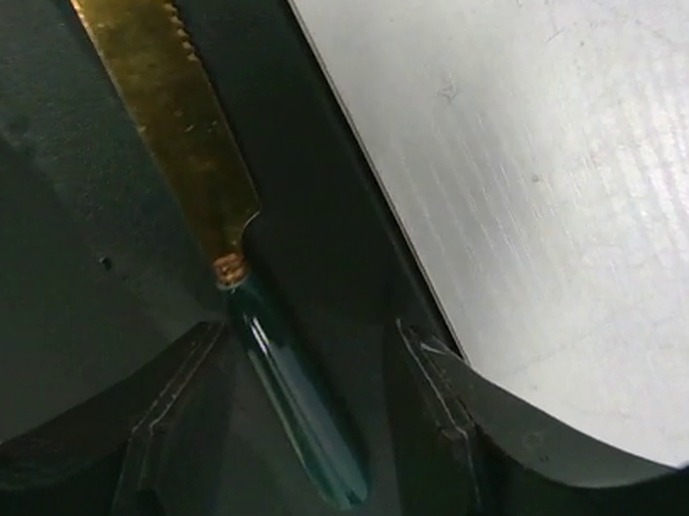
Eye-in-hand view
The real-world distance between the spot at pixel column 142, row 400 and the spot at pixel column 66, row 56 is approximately seven centimetres.
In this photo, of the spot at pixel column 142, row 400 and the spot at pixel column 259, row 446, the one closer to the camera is the spot at pixel column 142, row 400.
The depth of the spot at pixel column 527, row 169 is thirteen centimetres.
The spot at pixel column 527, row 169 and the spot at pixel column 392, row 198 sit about three centimetres from each other.
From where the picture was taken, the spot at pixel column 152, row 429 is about eight centimetres away.
